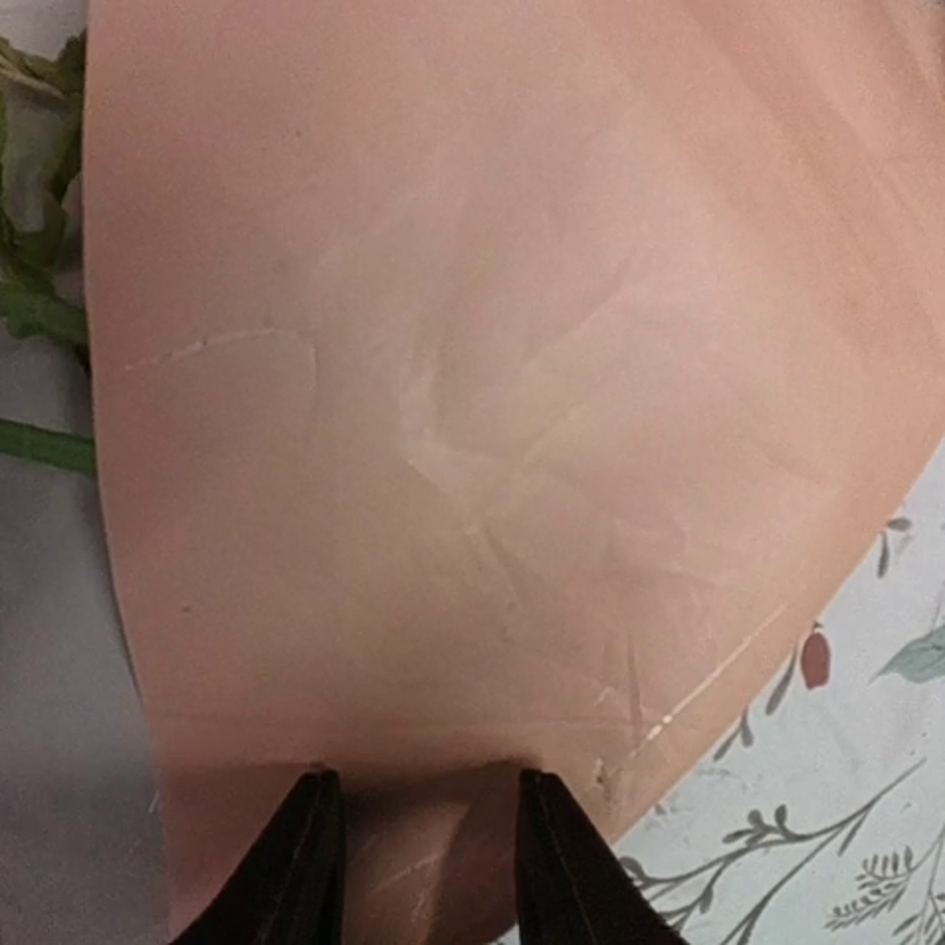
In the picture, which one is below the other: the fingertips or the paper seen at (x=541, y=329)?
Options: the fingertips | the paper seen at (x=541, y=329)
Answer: the fingertips
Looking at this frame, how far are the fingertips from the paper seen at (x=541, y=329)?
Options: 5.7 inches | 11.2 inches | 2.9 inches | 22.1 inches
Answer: 2.9 inches
